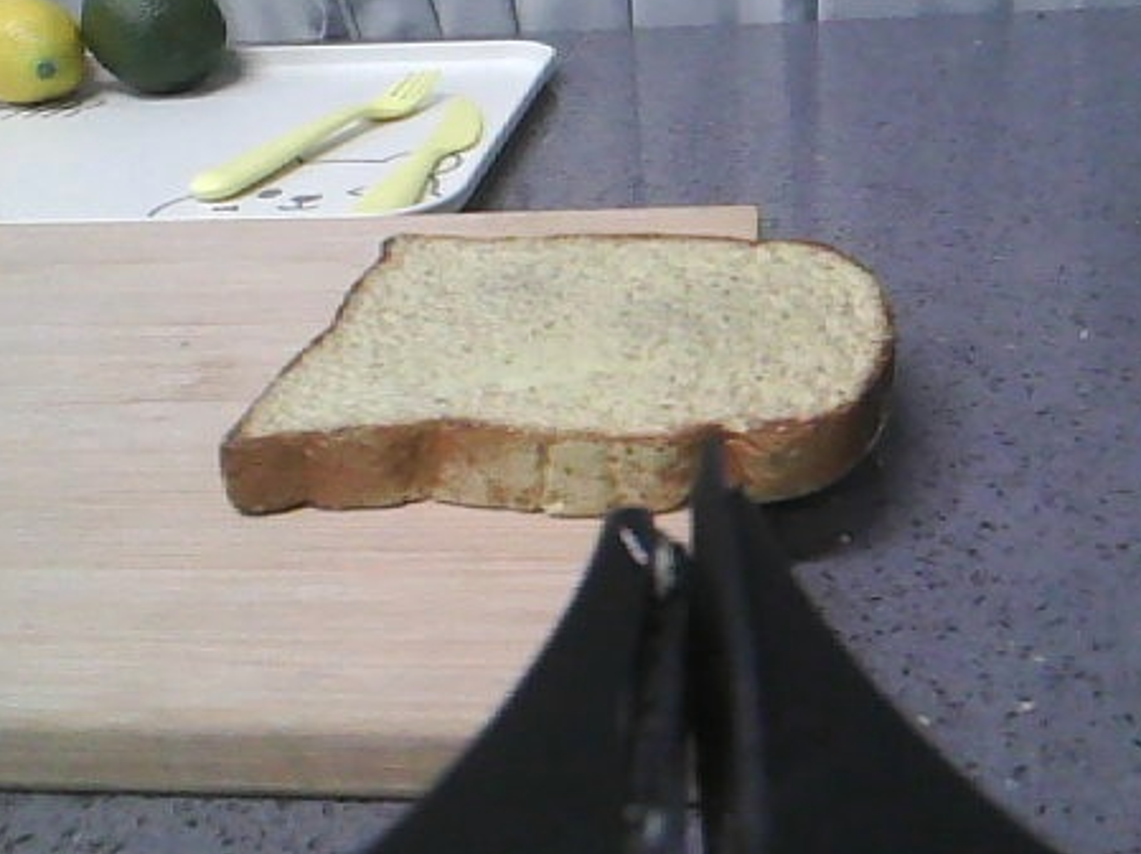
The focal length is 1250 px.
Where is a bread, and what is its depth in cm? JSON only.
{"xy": [580, 369], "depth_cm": 28.5}
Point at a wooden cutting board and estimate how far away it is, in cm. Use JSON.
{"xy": [62, 517], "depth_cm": 27.5}
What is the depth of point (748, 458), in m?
0.257
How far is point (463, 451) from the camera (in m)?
0.265
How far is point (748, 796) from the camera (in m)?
0.069
